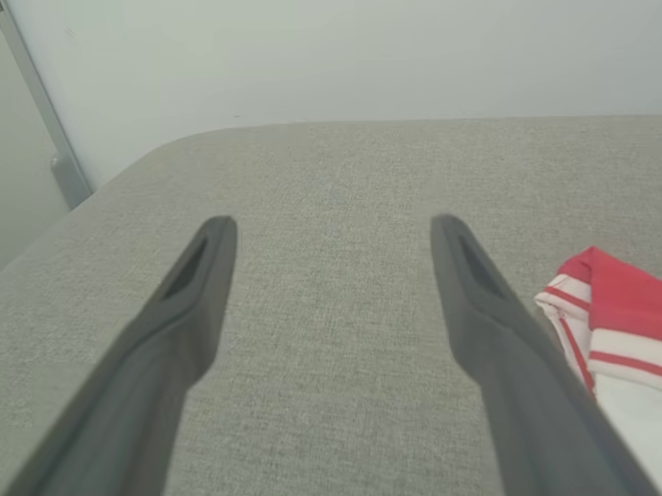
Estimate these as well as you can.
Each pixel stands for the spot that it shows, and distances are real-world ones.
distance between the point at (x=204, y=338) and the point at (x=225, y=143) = 0.444 m
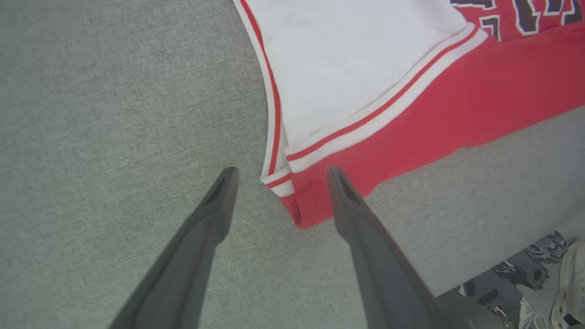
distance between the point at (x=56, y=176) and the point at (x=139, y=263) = 0.075 m
